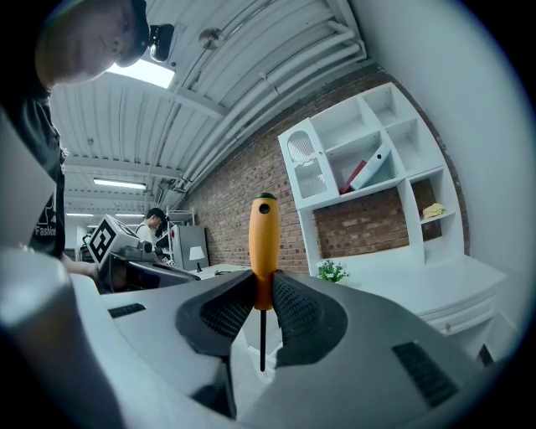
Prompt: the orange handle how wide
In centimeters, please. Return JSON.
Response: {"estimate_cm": 2.4}

